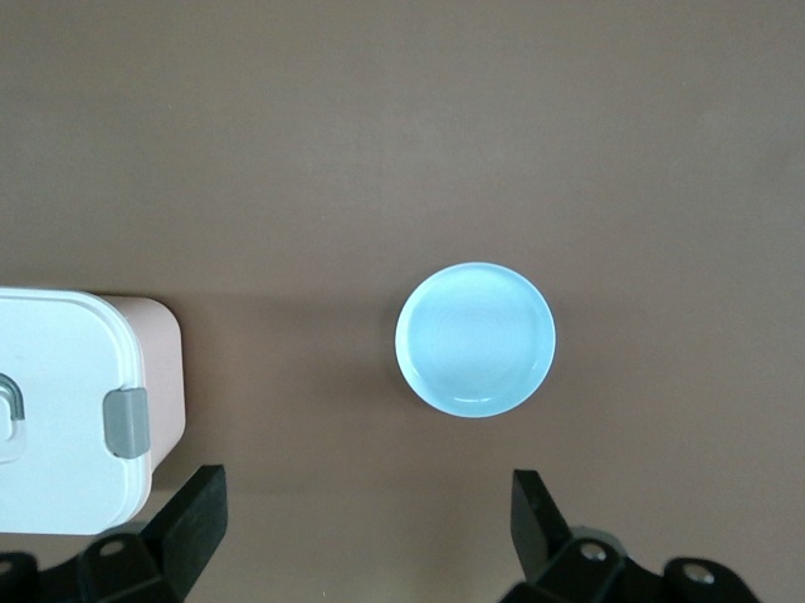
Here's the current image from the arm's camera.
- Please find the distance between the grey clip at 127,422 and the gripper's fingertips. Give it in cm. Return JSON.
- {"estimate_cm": 37.0}
